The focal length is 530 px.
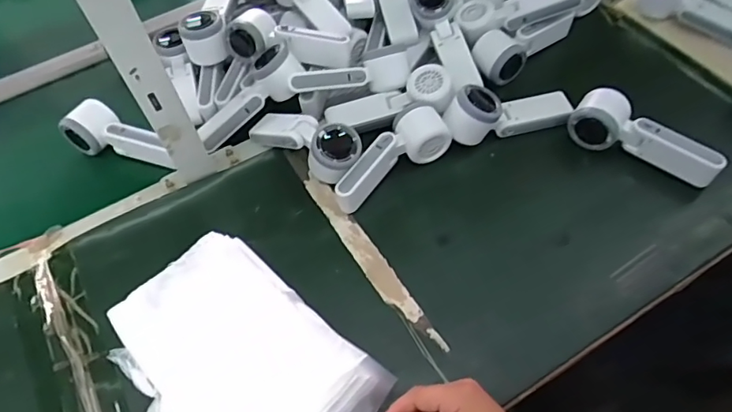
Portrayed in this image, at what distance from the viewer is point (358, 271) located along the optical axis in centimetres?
57.5

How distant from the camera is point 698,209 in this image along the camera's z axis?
1.961ft

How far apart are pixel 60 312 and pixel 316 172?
31.8 centimetres

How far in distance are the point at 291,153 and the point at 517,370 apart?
15.84 inches

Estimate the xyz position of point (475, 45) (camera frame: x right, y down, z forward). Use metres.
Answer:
(0.144, -0.211, 0.691)

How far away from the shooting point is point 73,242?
60.7 centimetres

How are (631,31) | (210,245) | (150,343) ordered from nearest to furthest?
1. (150,343)
2. (210,245)
3. (631,31)

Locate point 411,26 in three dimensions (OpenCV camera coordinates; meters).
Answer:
(0.062, -0.245, 0.717)

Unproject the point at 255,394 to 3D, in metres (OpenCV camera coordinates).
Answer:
(-0.099, 0.169, 0.472)

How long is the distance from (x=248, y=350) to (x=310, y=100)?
1.072ft

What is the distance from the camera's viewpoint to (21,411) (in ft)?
1.684

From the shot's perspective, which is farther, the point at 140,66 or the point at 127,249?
the point at 127,249

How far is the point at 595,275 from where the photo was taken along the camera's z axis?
0.553 metres

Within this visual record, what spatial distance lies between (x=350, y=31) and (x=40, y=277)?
47.5 centimetres

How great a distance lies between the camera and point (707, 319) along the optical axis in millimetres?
891

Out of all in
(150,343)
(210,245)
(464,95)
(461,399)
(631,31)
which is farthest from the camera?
(631,31)

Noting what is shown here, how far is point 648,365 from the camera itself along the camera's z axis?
101.0 cm

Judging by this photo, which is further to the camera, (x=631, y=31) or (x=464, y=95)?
(x=631, y=31)

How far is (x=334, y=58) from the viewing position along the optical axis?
0.673 m

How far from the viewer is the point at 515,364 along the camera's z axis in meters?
0.678

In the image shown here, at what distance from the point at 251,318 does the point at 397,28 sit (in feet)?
1.427

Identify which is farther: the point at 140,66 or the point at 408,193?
the point at 408,193

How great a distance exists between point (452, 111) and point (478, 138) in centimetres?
4.8
